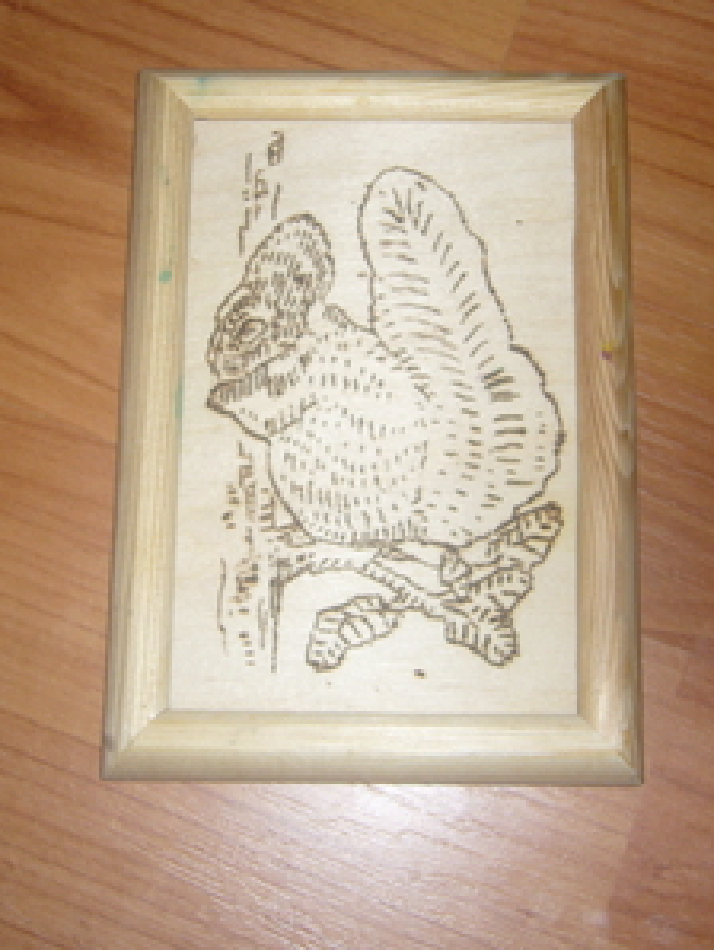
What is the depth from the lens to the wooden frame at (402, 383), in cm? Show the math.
Edge pixels: (371, 73), (371, 783)
True size across the line of sight ≈ 19.0 cm
Apparent size = 783 - 73 = 710 px
Focal length ≈ 1450 px
Depth = focal length * true size / apparent size = 1450 * 19.0 / 710 = 38.8 cm
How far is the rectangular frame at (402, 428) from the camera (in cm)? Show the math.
Edge pixels: (371, 73), (371, 783)
True size across the line of sight ≈ 19.0 cm
Apparent size = 783 - 73 = 710 px
Depth = focal length * true size / apparent size = 1450 * 19.0 / 710 = 38.8 cm
